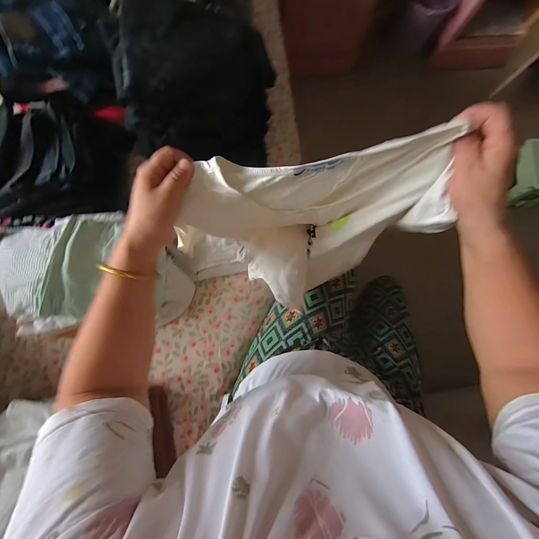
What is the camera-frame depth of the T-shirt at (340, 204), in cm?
36.0
